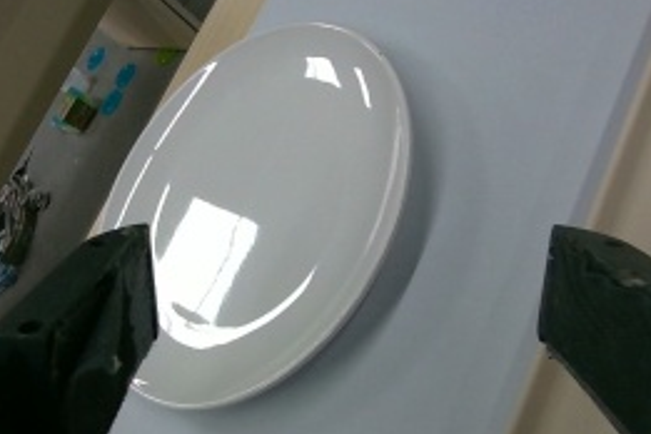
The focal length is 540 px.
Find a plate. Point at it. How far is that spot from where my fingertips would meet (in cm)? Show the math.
Where the fingertips would meet: pixel (353, 256), depth: about 11.4 cm
Plate: pixel (260, 180), depth: about 28.6 cm
Forward = object depth - fingertip depth = 28.6 - 11.4 = 17.2 cm
Right of the fingertips: about -3.4 cm
Down from the fingertips: about -2.8 cm
Distance = sqrt(forward^2 + right^2 + down^2) = sqrt(17.2^2 + (-3.4)^2 + (-2.8)^2) = 17.8 cm
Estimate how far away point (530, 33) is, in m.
0.227
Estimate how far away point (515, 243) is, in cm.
19.6
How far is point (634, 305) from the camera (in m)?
0.075
